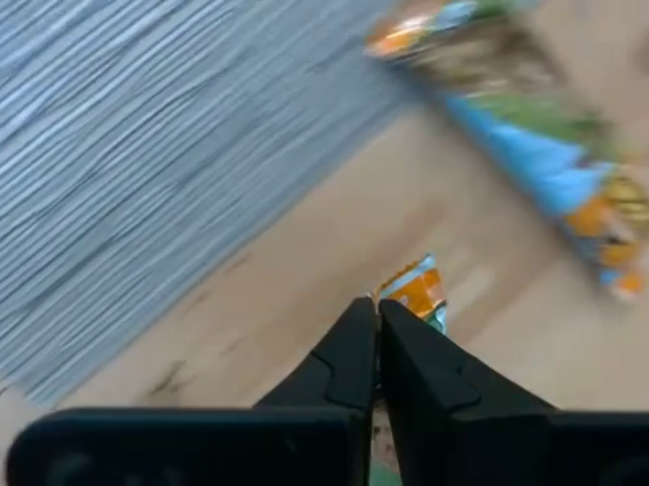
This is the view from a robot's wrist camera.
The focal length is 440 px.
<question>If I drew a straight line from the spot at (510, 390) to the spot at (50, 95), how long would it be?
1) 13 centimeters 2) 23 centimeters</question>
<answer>1</answer>
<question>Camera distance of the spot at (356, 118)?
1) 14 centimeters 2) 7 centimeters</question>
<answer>1</answer>
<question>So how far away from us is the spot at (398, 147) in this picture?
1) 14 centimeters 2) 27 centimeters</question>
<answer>1</answer>
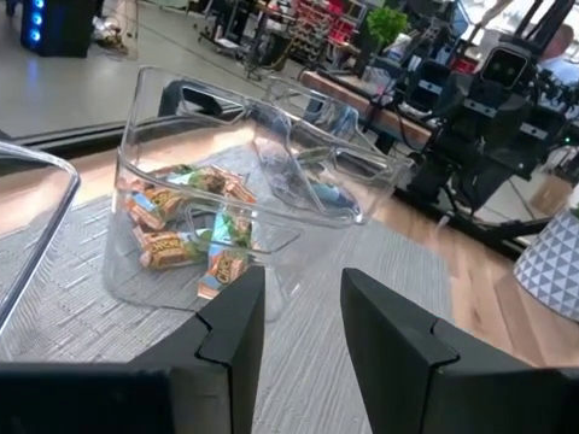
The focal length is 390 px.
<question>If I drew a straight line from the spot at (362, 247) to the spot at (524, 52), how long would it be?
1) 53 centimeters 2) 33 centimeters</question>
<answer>2</answer>
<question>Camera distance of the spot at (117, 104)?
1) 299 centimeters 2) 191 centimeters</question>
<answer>1</answer>
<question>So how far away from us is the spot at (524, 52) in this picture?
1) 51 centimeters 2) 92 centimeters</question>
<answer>1</answer>
